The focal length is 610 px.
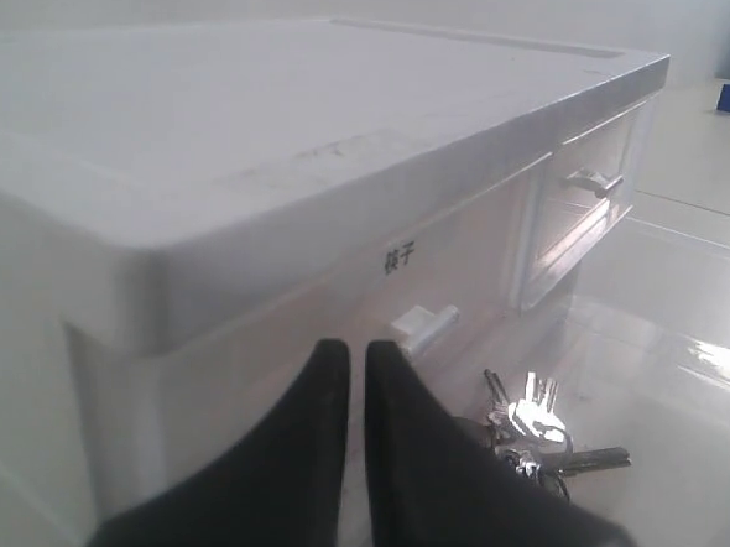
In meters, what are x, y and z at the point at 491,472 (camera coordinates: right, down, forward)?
(0.015, 0.023, 0.073)

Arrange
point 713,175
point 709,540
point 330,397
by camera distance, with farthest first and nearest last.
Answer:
point 713,175
point 709,540
point 330,397

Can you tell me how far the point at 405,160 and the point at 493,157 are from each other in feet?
0.116

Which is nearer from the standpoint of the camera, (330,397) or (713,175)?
(330,397)

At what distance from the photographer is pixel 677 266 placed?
2.014ft

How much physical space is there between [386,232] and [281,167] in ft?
0.075

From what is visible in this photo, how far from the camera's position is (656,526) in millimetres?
343

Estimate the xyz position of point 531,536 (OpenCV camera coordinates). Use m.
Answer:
(0.015, 0.023, 0.056)

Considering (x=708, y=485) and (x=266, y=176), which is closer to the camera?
(x=266, y=176)

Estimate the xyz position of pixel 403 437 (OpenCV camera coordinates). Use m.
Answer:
(0.005, 0.021, 0.081)

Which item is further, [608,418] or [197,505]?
[608,418]

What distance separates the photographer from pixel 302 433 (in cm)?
8.1

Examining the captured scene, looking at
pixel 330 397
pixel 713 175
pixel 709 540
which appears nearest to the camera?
pixel 330 397

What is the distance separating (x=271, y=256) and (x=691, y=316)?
0.536m

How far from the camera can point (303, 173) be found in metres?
0.095

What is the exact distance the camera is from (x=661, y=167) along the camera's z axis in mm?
895

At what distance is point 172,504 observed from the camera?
0.061m

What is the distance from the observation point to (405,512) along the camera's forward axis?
6.1 cm

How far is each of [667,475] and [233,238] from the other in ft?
1.237

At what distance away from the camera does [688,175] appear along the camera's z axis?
2.847 feet

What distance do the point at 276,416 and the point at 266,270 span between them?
0.068ft

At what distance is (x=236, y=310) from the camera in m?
0.082
